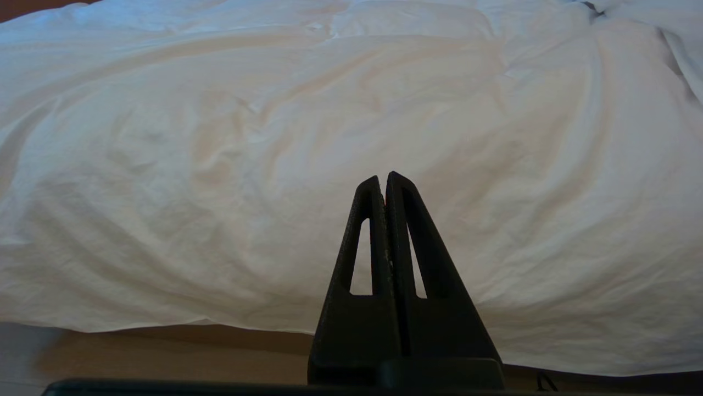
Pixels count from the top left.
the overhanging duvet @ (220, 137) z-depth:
40.2 centimetres
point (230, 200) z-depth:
37.8 centimetres
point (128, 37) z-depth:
62.8 centimetres
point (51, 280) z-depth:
42.8 centimetres
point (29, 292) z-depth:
43.1 centimetres
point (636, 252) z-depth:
32.5 centimetres
